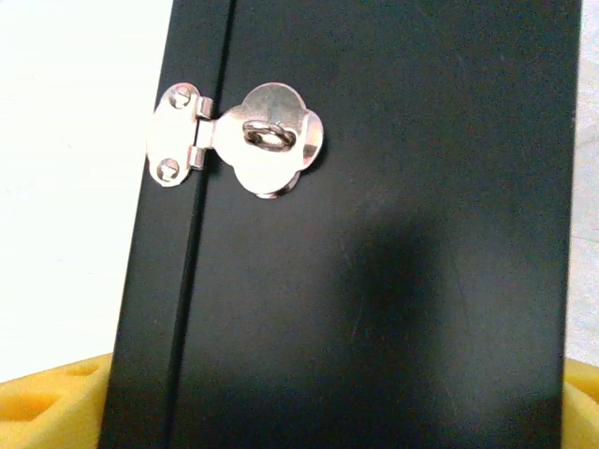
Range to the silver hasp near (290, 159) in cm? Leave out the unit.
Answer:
7.2
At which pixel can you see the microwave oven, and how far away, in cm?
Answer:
no microwave oven visible
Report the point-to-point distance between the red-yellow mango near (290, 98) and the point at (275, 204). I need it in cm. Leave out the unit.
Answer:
can't see any red-yellow mango
